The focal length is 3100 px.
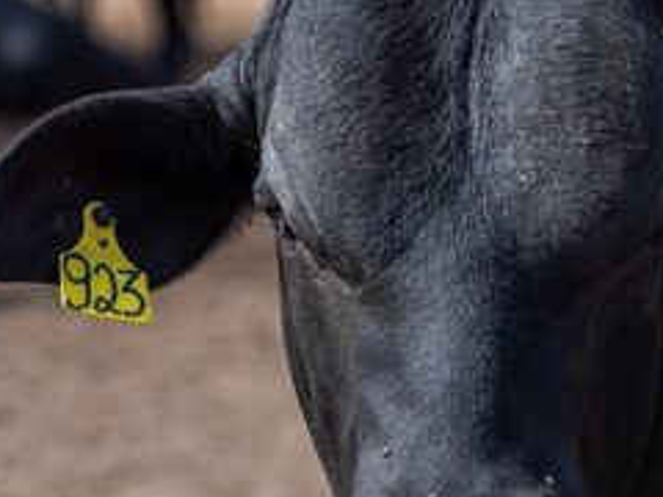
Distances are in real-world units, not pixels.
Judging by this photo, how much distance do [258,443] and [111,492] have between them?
79 centimetres

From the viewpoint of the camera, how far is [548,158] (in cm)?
308

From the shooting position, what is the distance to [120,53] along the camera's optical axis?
19657 millimetres

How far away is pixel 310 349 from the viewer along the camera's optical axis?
10.8 ft

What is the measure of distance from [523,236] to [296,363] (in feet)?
1.48

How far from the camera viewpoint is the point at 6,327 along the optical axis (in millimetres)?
11862

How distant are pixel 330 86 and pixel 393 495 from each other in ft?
1.57

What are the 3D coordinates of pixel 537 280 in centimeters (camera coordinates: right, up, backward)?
(20, -3, -303)

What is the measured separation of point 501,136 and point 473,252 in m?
0.13

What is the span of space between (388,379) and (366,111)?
284mm

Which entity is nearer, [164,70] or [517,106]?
[517,106]

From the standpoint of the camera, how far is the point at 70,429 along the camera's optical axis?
32.8 feet

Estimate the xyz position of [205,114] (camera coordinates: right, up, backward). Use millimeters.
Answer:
(-139, 149, -3478)

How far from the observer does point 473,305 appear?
3.01 m

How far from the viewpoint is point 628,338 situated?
3145mm

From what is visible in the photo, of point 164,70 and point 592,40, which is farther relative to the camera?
point 164,70

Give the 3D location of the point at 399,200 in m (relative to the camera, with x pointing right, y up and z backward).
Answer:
(0.07, 0.05, -3.08)

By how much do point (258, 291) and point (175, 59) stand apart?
9277 millimetres

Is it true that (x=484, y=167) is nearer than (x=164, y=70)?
Yes

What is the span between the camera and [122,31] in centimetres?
2540

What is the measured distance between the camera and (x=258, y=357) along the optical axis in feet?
36.9
